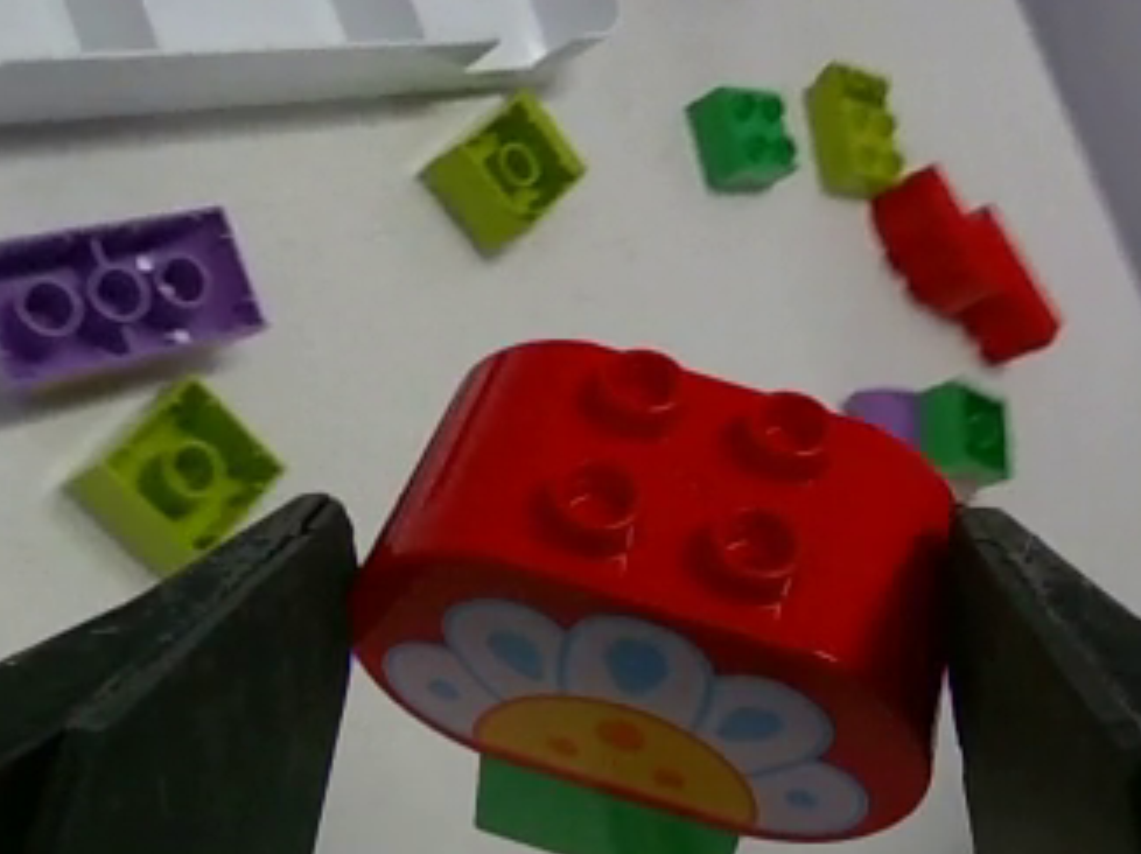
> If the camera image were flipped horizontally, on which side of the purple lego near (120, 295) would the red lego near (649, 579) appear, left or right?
left
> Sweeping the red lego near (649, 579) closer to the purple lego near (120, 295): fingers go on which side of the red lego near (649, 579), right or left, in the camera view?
right
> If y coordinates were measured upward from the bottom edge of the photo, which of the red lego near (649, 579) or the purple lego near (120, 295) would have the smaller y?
the red lego
